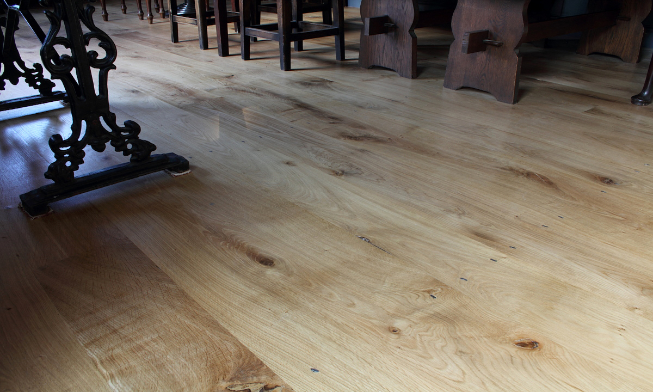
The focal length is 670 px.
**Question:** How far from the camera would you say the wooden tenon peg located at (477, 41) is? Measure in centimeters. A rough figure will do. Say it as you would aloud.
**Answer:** two hundred eight centimetres

